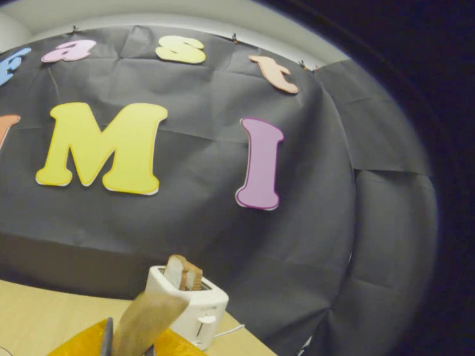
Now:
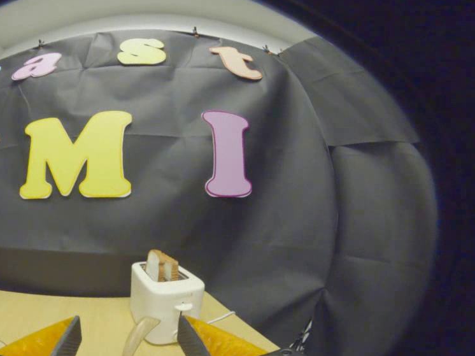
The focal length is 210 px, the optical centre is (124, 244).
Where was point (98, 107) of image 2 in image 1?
[132, 99]
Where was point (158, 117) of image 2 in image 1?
[193, 117]
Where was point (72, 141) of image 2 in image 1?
[101, 129]
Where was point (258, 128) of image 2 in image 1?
[291, 142]
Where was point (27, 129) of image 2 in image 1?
[52, 112]
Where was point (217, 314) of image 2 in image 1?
[228, 327]
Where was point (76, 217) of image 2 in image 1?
[95, 210]
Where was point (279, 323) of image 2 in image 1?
[280, 340]
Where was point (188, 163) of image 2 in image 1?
[221, 169]
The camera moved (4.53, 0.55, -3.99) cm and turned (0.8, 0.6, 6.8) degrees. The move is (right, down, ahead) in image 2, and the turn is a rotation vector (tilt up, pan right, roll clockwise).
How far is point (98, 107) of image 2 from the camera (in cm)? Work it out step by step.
Same point in image 1: (132, 99)
Lens distortion: too large to triangulate
Estimated depth ≈ 53.5 cm
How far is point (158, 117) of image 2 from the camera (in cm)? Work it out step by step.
Same point in image 1: (193, 117)
Lens distortion: too large to triangulate
Estimated depth ≈ 52.4 cm
